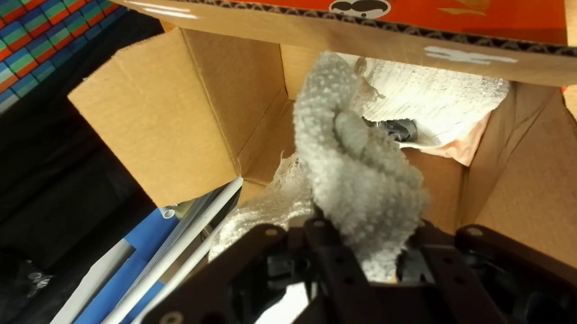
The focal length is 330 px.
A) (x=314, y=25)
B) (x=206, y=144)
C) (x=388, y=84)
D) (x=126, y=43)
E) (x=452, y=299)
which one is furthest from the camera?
(x=126, y=43)

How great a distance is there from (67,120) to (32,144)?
2.71 inches

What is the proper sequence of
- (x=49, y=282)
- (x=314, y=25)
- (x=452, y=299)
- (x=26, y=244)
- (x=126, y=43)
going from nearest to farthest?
1. (x=452, y=299)
2. (x=314, y=25)
3. (x=26, y=244)
4. (x=49, y=282)
5. (x=126, y=43)

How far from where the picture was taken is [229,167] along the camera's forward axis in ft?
1.39

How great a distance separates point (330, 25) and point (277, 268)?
10.0 cm

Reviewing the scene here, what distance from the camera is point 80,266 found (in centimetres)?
67.0

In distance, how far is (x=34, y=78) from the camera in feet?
2.05

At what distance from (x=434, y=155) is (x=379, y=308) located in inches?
15.74

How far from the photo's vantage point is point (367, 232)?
0.402 feet

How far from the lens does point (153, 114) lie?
0.32 meters

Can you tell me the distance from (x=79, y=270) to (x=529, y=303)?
30.81 inches

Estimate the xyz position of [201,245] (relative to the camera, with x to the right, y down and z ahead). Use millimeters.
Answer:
(-288, 263, 1073)

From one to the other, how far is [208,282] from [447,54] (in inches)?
5.11

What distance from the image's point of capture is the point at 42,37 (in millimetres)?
617

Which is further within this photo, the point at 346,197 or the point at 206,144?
the point at 206,144

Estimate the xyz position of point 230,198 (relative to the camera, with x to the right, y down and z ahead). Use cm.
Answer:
(-18.6, 10.8, 102.6)

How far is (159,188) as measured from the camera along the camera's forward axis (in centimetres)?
38.4

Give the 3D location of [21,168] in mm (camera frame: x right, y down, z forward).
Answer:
(-430, 8, 530)

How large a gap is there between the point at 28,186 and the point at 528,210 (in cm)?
66.2

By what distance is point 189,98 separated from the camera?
32.5 cm

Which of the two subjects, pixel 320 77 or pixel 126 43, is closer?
pixel 320 77

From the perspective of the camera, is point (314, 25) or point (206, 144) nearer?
point (314, 25)

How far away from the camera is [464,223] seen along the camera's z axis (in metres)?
0.36
